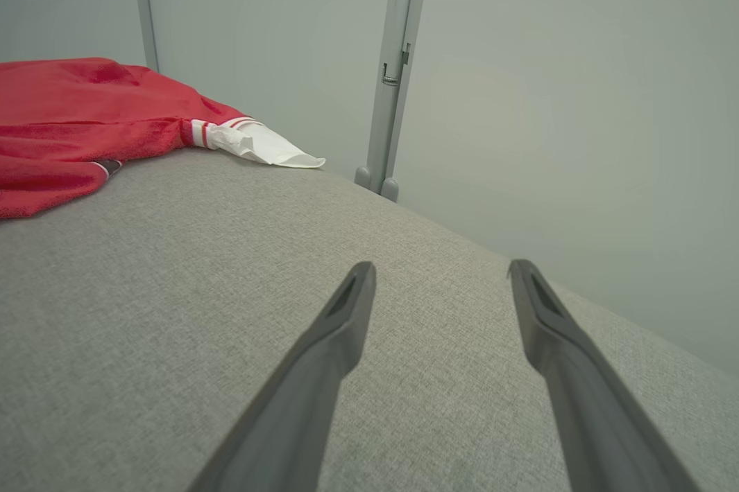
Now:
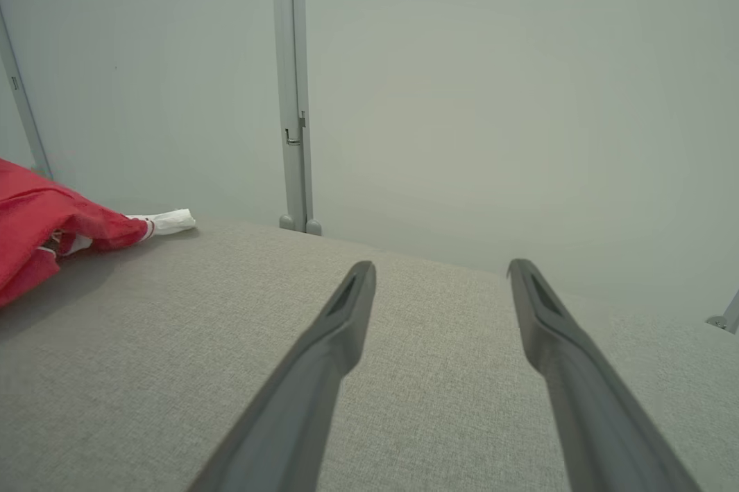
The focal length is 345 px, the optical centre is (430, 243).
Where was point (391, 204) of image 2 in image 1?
[487, 179]
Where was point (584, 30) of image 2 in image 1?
out of view
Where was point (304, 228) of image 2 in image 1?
[380, 187]
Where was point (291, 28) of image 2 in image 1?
out of view
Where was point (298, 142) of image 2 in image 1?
[395, 82]
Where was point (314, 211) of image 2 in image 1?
[394, 168]
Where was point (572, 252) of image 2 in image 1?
[728, 305]
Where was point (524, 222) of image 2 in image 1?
[668, 246]
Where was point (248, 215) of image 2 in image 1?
[326, 158]
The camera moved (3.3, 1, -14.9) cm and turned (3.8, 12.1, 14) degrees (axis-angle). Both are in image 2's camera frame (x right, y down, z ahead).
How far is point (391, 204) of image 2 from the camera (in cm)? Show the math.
In image 1: (487, 179)
Lens distortion: small
With the camera's turn undone = (487, 179) rotated by (-3.8, -12.1, -14) degrees = (400, 200)
Shift in x = 400 - 391 = 9 px, too small to triangulate
Estimated depth: about 75.3 cm
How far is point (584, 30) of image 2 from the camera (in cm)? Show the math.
In image 1: out of view, so can't triangulate
Estimated depth: about 53.9 cm
